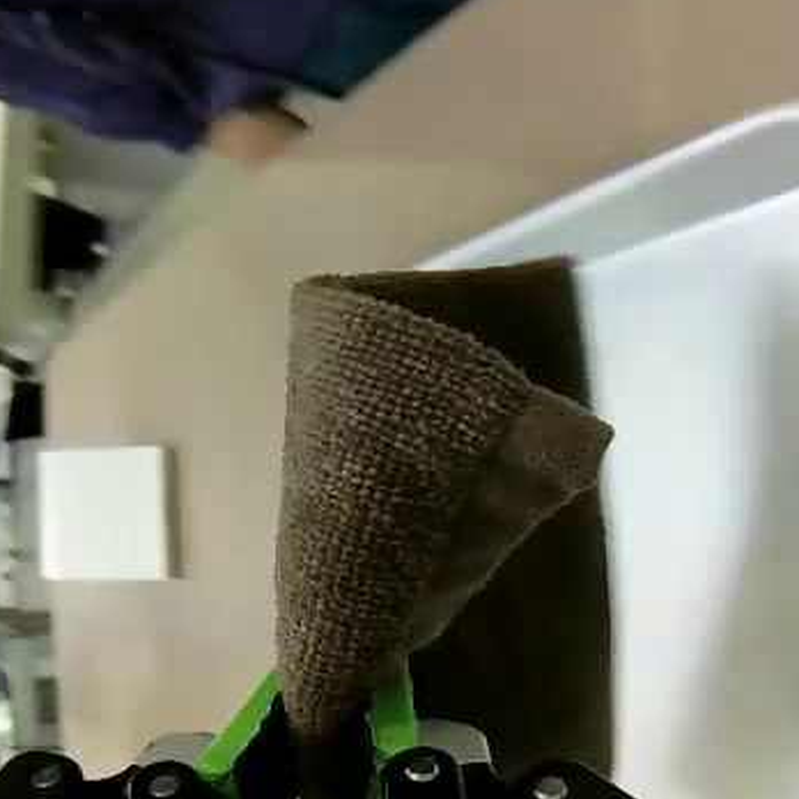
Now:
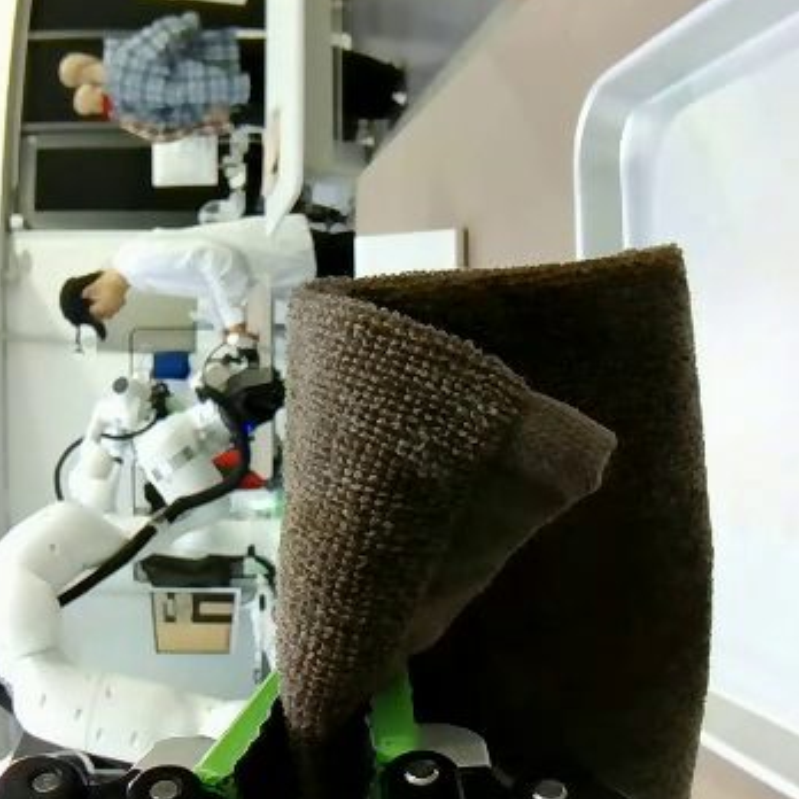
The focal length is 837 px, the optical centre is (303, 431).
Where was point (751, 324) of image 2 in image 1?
hidden
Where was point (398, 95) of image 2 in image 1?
[97, 246]
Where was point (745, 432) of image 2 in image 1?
hidden
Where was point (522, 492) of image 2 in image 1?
on the gripper
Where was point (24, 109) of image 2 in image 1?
out of view
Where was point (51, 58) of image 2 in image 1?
out of view
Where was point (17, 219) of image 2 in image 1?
out of view
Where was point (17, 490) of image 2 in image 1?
out of view
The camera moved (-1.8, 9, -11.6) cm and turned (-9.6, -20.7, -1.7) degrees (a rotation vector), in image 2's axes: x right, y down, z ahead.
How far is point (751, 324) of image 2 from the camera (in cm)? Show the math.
Match in image 1: hidden, so can't triangulate
Depth ≈ 36.2 cm
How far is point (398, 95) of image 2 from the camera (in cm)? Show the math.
Match in image 1: (97, 246)
Lens distortion: too large to triangulate
Depth ≈ 407.6 cm
